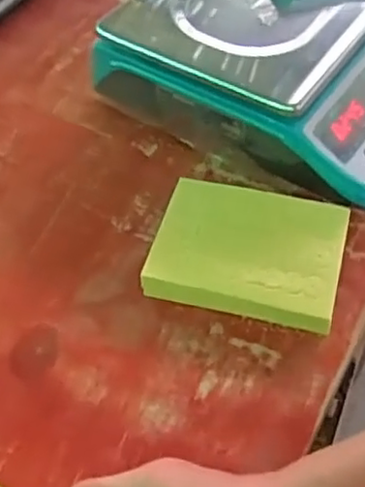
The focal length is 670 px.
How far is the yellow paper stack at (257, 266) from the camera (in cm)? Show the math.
Opposite edges: (153, 238), (339, 277)
Real size ≈ 16.9 cm
Apparent size = sqrt((339 - 153)^2 + (277 - 238)^2) = 190 px
Distance from the camera = focal length * real size / apparent size = 670 * 16.9 / 190 = 59.6 cm
